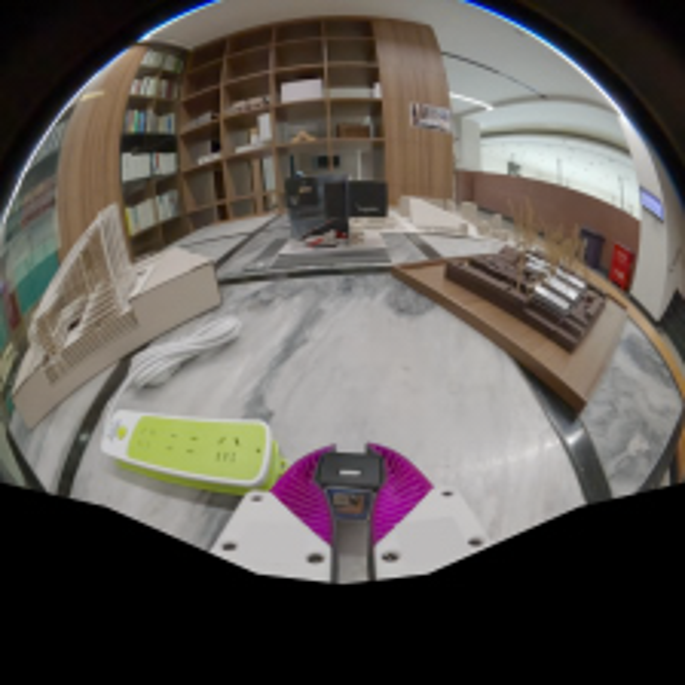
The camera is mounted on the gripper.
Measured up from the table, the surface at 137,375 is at 0.028 m.
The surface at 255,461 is 0.030 m above the table.
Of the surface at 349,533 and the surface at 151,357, the surface at 151,357 is higher.
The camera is 0.201 m above the table.
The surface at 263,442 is 0.031 m above the table.
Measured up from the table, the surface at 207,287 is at 0.044 m.
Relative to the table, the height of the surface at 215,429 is 0.031 m.
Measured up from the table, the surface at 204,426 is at 0.031 m.
